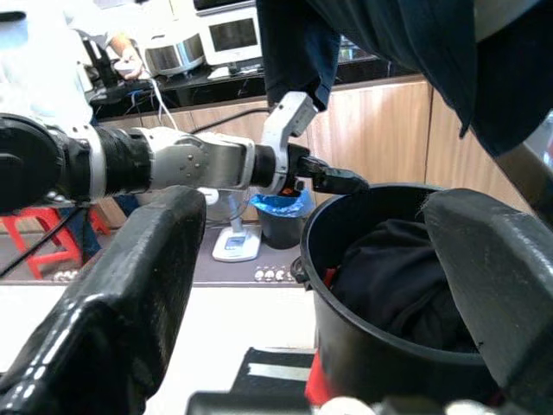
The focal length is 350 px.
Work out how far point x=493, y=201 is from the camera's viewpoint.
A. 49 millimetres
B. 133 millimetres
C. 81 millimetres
C
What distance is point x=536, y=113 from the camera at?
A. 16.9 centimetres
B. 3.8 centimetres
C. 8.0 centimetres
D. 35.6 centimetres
D
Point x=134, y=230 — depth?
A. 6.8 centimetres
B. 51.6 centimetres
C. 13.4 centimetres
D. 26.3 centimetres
A
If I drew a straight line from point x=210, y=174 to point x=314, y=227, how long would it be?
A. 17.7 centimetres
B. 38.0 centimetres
A
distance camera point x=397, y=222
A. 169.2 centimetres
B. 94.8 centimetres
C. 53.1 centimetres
C
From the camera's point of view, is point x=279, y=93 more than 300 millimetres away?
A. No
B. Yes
B
